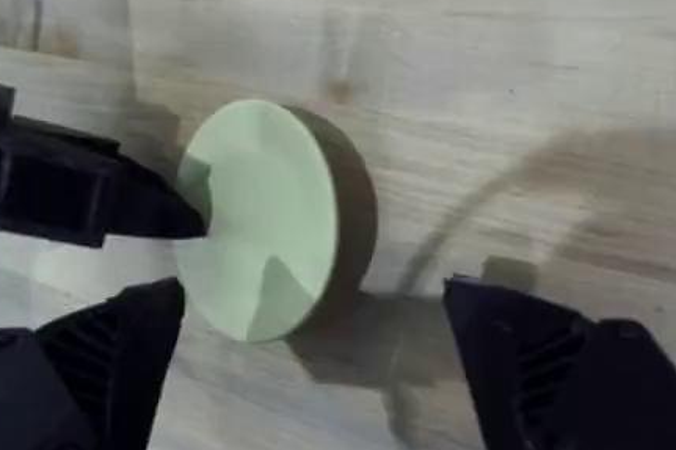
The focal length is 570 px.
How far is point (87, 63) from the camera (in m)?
0.33
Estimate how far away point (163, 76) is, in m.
0.31
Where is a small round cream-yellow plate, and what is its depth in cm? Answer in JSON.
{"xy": [256, 181], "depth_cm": 27.7}
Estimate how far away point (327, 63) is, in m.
0.27
